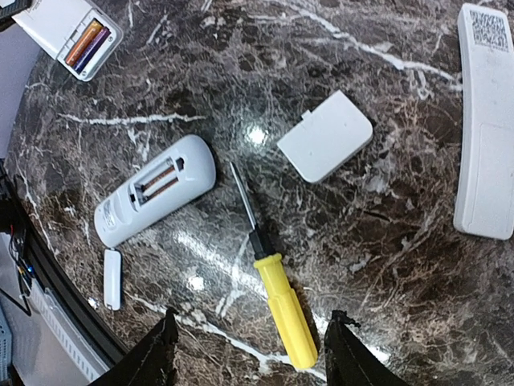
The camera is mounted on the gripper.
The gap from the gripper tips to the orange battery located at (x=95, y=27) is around 21.9 centimetres.
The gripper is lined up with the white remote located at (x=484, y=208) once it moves 12.6 centimetres to the right and 3.3 centimetres up.
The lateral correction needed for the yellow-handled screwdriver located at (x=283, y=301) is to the right.
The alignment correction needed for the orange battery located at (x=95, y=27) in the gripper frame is 11.6 centimetres to the left and 13.1 centimetres up.
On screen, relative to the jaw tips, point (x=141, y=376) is lower.
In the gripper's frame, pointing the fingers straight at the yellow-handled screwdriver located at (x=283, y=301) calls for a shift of 2.0 centimetres to the right and 4.2 centimetres down.
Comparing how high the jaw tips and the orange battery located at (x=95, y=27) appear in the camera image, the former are lower.
